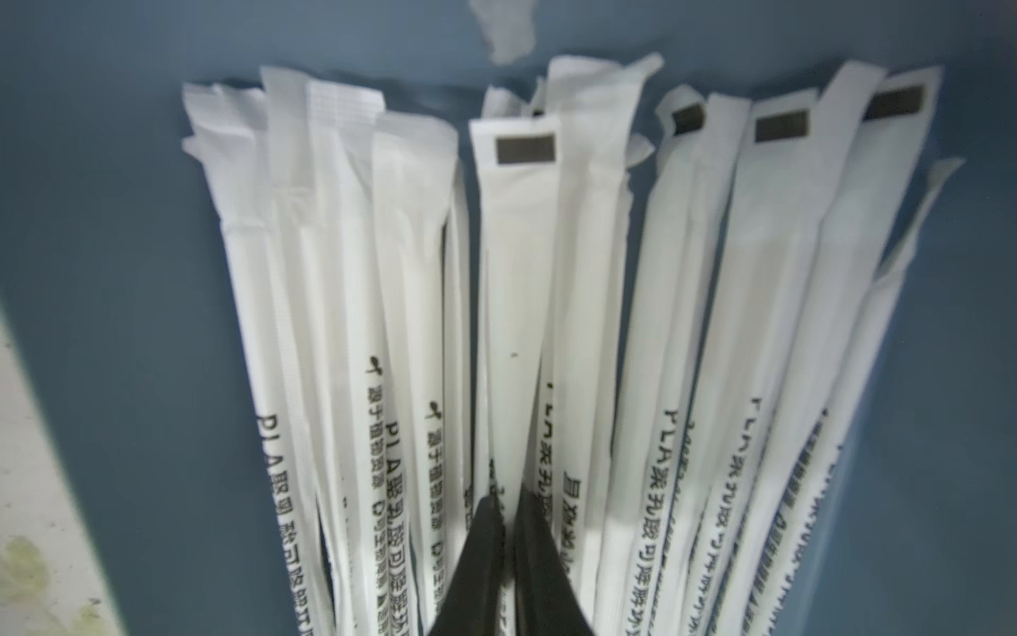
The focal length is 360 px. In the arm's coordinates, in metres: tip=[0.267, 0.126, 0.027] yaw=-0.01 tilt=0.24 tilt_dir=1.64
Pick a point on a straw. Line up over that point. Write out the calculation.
Straw: at (515, 276)
Spot straight below the gripper: (505, 517)
Error right in the picture ≈ 0.002 m
Error up in the picture ≈ 0.061 m
Picture right, in the arm's axes = (cos(yaw), sin(yaw)) = (cos(-0.01), sin(-0.01)) = (1.000, -0.010)
Picture up, in the arm's axes = (-sin(yaw), cos(yaw)) = (0.010, 1.000)
Move = error right · picture right + error up · picture up = 0.002 · (1.000, -0.010) + 0.061 · (0.010, 1.000) = (0.003, 0.061) m
Target = tip + move = (0.267, 0.126) + (0.003, 0.061) = (0.270, 0.187) m
Distance to move = √(0.003² + 0.061²) = 0.061 m
Lined up before moving (within 0.02 m)? 0.061 ≥ 0.02, so no
